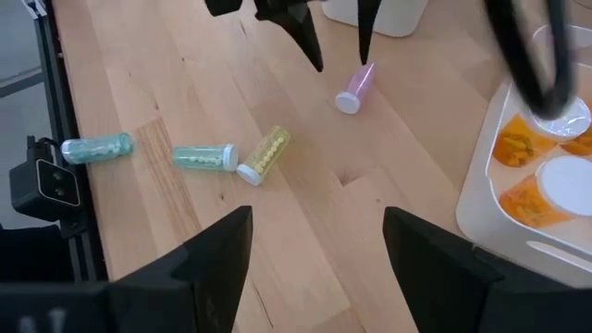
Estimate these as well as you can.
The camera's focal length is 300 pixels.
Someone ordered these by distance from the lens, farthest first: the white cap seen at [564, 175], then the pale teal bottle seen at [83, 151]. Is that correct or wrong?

wrong

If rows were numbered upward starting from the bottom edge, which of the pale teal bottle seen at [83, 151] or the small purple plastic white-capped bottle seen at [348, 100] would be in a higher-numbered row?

the small purple plastic white-capped bottle

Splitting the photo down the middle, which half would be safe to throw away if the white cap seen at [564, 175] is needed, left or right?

left

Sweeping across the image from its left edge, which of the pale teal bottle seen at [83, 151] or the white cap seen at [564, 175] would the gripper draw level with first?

the pale teal bottle

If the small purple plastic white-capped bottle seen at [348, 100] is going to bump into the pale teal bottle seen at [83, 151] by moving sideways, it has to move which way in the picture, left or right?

left

